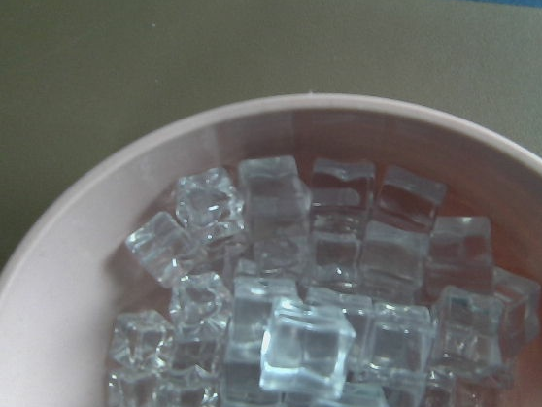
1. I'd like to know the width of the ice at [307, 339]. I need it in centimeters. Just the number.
2.8
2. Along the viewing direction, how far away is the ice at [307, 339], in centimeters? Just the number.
14.5
